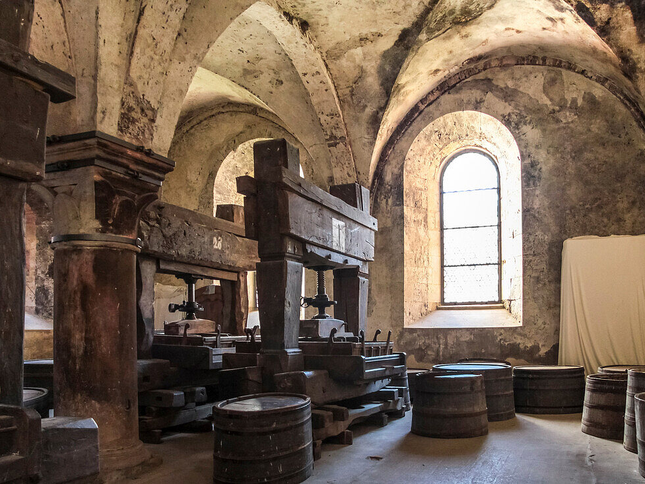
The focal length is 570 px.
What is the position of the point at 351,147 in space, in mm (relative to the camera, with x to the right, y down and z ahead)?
(517, -1680, 10166)

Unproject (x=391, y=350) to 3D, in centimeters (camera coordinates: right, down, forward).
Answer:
(85, 133, 699)

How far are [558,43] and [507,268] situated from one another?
387cm

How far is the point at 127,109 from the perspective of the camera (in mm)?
4755

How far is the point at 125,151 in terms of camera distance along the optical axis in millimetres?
4615

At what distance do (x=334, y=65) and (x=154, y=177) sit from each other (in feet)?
17.6

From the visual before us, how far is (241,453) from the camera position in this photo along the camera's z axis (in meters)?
3.75

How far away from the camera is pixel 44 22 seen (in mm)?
4538

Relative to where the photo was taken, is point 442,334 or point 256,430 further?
point 442,334

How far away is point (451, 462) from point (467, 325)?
5686mm

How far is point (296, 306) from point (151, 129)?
2.07m

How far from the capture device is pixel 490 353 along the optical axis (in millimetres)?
9715

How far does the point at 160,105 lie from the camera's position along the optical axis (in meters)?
5.19

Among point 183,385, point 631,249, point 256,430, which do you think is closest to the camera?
point 256,430

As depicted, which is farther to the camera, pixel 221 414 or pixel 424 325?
pixel 424 325

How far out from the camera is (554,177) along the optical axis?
9.66m

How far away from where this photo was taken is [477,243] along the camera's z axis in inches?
432

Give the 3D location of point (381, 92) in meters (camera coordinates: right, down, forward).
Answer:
(1.01, -2.55, 9.73)

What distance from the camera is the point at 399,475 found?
421 cm

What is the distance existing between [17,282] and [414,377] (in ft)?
12.8

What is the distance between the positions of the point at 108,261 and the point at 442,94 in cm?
786

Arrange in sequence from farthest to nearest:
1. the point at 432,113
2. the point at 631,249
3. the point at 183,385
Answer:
1. the point at 432,113
2. the point at 631,249
3. the point at 183,385
